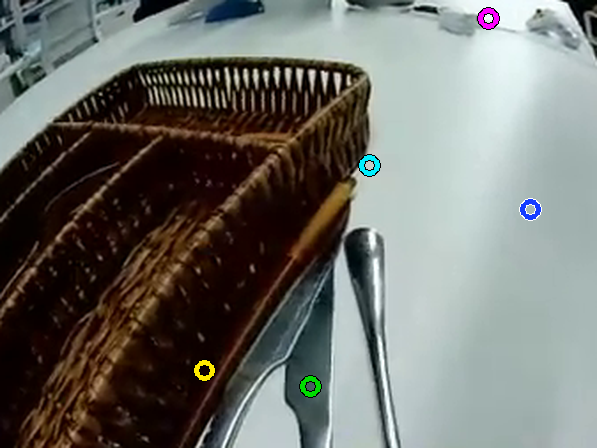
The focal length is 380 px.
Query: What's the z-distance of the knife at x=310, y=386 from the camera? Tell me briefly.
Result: Depth: 128 millimetres.
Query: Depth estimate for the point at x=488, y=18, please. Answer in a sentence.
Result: It's roughly 576 millimetres from the lens.
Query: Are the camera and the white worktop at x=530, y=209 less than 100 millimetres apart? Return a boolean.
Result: false
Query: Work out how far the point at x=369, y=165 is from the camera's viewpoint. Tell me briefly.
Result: 223 millimetres or so.
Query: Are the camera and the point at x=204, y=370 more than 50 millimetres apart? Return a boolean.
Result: true
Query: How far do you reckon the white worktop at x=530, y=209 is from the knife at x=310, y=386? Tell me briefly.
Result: 156 millimetres or so.
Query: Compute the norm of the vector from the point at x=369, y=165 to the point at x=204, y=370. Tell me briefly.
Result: Best guess: 151 millimetres.
